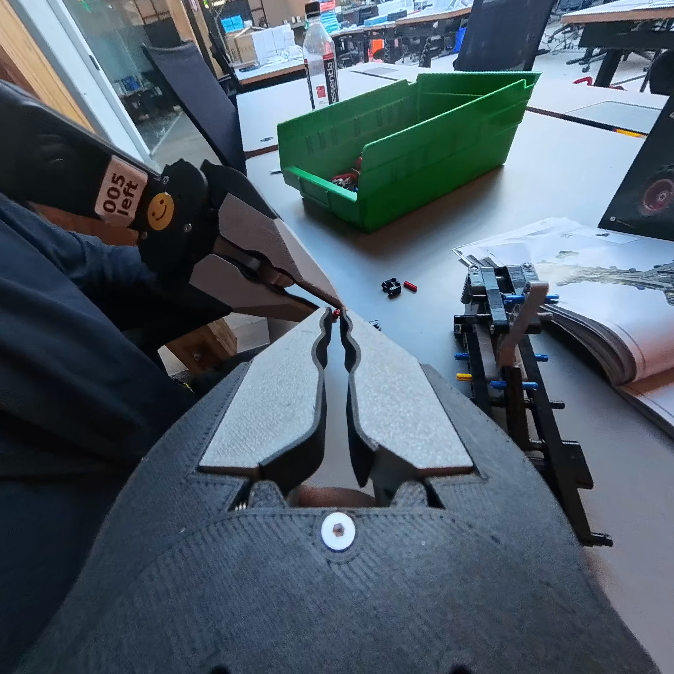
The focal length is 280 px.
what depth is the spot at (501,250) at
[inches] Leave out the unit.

11.1

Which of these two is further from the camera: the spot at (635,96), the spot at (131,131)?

spot at (131,131)

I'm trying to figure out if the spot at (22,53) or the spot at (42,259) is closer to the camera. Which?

spot at (42,259)

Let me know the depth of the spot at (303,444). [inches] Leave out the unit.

2.7

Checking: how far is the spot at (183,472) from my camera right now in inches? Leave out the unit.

2.5

